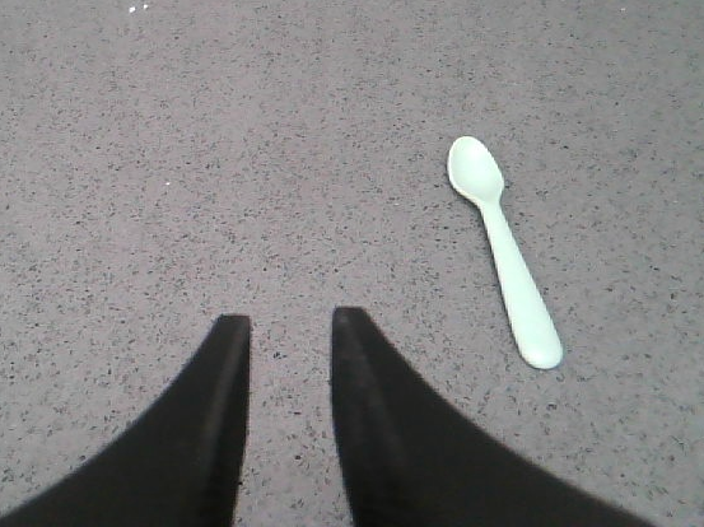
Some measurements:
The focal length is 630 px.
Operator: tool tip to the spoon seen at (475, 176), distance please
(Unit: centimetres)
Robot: 30.4 centimetres
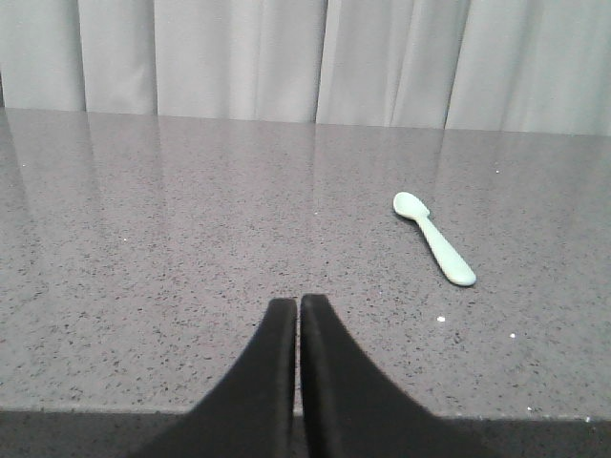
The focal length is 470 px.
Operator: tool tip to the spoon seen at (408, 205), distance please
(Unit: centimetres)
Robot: 36.5 centimetres
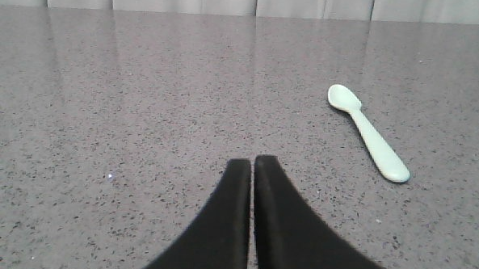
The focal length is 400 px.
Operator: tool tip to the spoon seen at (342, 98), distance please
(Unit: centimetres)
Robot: 31.6 centimetres
